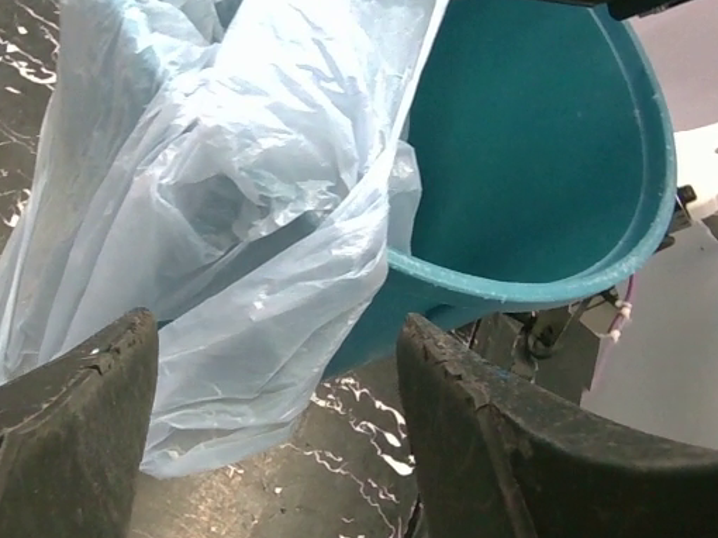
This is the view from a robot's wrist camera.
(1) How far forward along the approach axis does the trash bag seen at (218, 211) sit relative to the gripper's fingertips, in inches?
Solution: I'd say 0.8 in.
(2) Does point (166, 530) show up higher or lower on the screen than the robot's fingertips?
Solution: Point (166, 530) is lower in the 2D image.
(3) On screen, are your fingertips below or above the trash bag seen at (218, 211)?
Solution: The fingertips appear below the trash bag seen at (218, 211) in the image.
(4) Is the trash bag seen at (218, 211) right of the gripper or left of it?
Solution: left
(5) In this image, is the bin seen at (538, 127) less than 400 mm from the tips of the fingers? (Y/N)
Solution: Y
